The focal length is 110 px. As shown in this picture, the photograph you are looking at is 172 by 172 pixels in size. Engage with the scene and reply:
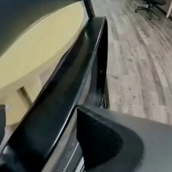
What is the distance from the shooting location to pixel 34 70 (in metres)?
0.110

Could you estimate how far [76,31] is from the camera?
0.161m

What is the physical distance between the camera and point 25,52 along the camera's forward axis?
0.388 ft

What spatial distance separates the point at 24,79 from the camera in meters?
0.106
